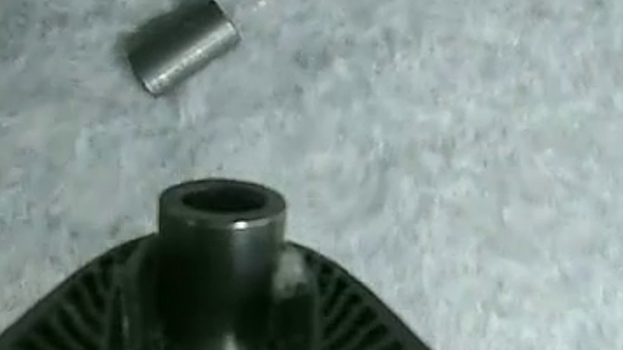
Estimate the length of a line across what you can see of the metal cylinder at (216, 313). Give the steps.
Physical span ~ 1.7 cm
Edges: (155, 309), (268, 318)
Span in pixels = sqrt((268 - 155)**2 + (318 - 309)**2) = 113 px
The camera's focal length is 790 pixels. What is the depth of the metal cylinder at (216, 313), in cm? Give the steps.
Depth = focal length * physical span / span in pixels = 790 * 1.7 / 113 = 11.9 cm
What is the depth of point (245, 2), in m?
0.264
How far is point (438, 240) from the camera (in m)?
0.264
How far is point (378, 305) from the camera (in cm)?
10.9
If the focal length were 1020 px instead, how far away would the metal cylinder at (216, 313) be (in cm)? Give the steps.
Depth = focal length * physical span / span in pixels = 1020 * 1.7 / 113 = 15.3 cm
